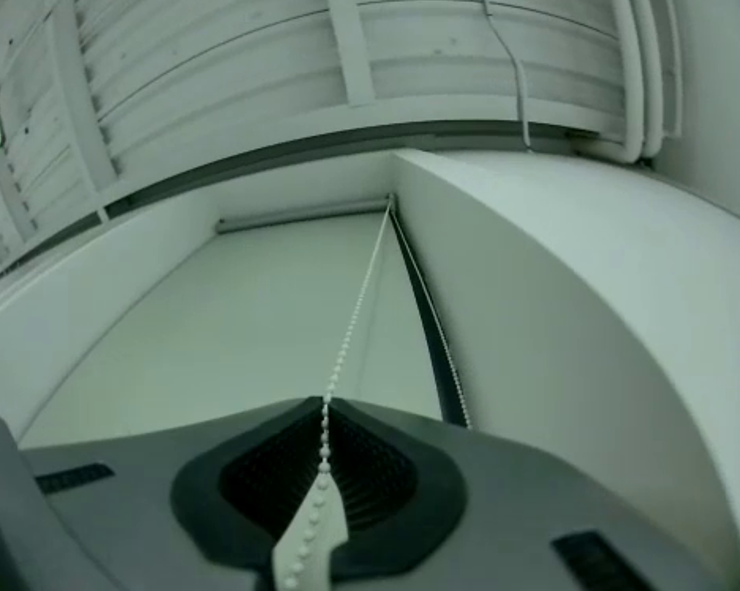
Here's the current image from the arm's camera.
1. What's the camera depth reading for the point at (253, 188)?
I'd say 85.3 cm.
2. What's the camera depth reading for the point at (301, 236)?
I'd say 76.2 cm.
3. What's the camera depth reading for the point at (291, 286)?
I'd say 52.4 cm.
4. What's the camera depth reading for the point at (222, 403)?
I'd say 29.1 cm.
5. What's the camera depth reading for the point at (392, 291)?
I'd say 49.1 cm.
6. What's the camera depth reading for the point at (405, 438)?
I'd say 7.6 cm.
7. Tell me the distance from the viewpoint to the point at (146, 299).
The point at (146, 299) sits about 51.6 cm away.
